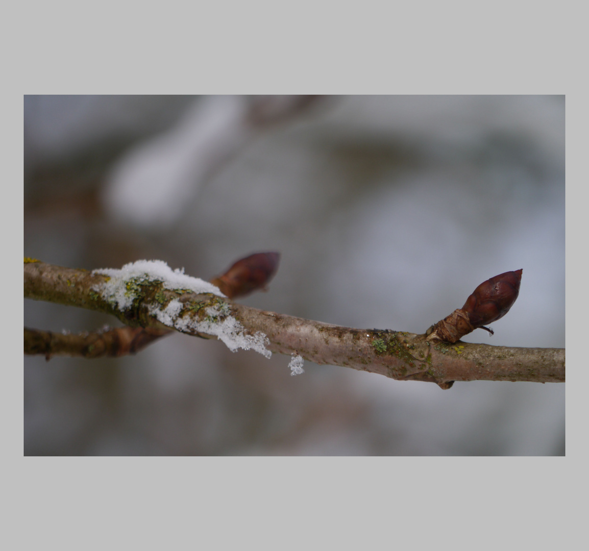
Jaw opening for the reddish brown bud at (x=480, y=308)?
About 9mm, judging by the image.

From the image, estimate how long the reddish brown bud at (x=480, y=308) really is.
23mm, roughly.

How much distance separates the camera from the reddish brown bud at (x=480, y=308)?
91mm, roughly.

